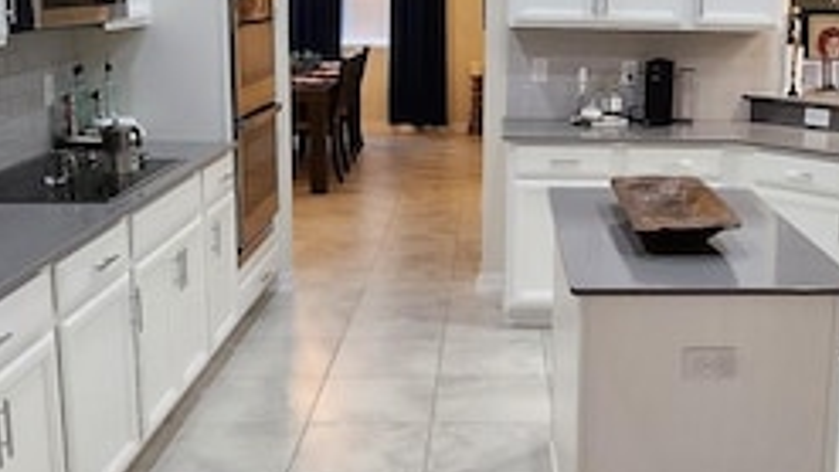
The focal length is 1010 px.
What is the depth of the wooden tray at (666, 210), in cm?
261.2
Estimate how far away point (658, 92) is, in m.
4.812
